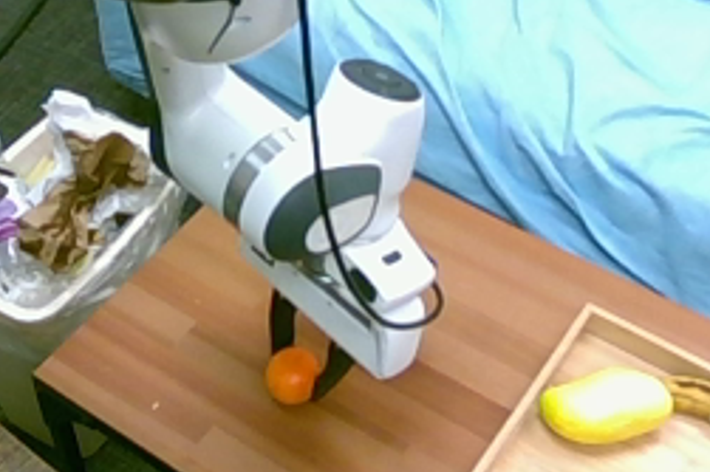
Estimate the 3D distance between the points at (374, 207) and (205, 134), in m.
0.141
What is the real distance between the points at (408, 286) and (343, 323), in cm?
8.8
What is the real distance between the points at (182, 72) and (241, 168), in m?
0.096
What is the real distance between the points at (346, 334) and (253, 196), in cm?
21.7
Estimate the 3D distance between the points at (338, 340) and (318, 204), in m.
0.238
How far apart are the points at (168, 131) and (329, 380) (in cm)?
31.7
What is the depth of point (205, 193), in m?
0.883
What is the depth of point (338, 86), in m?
0.884
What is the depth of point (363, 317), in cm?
98.7
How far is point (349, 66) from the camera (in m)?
0.897
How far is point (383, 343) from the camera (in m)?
0.975
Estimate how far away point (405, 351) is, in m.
0.982
